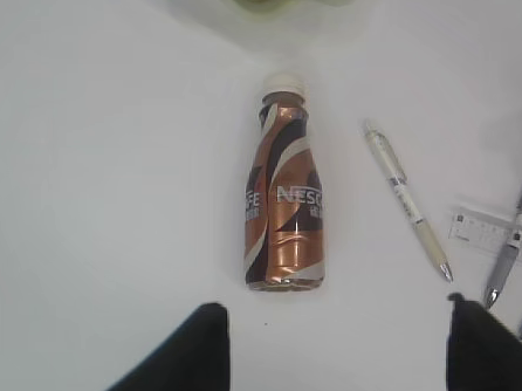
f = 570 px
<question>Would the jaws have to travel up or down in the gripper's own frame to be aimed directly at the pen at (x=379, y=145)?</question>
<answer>down</answer>
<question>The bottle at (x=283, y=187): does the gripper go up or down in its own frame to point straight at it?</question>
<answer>down</answer>
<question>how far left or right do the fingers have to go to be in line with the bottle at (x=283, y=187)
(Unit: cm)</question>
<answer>left by 3.7 cm</answer>
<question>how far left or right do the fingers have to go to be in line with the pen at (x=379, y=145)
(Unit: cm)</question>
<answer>right by 3.6 cm</answer>
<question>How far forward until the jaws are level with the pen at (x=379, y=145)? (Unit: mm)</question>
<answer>354 mm</answer>
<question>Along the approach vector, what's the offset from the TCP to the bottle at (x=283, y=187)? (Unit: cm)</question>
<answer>27.7 cm</answer>
